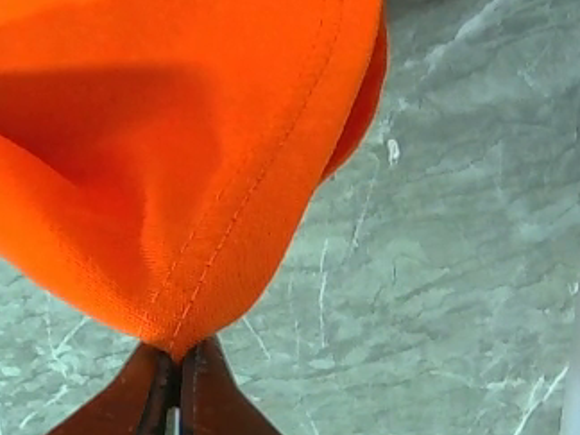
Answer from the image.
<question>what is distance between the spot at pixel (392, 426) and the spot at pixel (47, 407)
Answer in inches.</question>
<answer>6.2 inches</answer>
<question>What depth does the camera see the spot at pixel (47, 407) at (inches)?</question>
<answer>12.5 inches</answer>
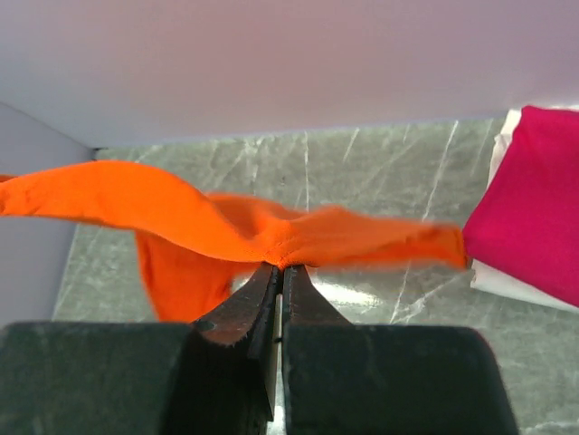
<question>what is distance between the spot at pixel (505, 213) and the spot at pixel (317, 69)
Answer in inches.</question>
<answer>11.5 inches</answer>
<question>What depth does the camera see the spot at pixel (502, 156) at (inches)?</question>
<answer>17.5 inches</answer>
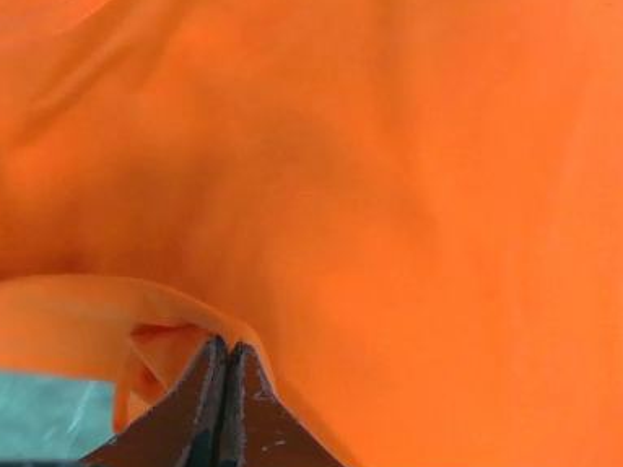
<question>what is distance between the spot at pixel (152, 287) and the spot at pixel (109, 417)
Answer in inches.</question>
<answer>3.4 inches</answer>
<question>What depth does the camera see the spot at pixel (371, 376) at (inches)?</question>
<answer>13.4 inches</answer>
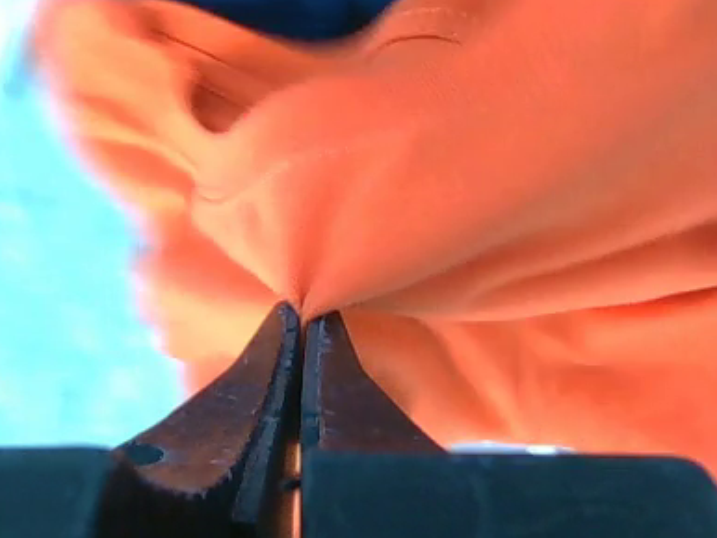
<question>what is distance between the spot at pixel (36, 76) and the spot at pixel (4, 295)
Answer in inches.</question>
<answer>6.0 inches</answer>
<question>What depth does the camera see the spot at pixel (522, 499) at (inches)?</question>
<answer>1.3 inches</answer>
